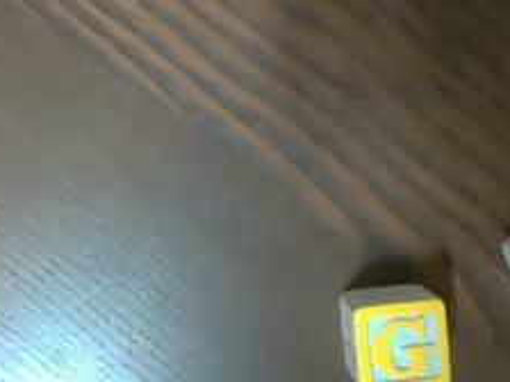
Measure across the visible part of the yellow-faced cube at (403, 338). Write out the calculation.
Actual size ≈ 3.4 cm
Opposite edges: (343, 344), (448, 334)
Apparent size = √((448 − 343)² + (344 − 334)²) = 105 px
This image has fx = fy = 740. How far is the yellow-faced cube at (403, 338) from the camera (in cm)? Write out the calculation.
Depth = focal length × actual size / apparent size = 740 × 3.4 / 105 = 24.0 cm
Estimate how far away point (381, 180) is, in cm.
27.0
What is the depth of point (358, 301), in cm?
25.5
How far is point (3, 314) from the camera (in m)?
0.287
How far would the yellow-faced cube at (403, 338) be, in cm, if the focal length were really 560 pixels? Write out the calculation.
Depth = focal length × actual size / apparent size = 560 × 3.4 / 105 = 18.1 cm
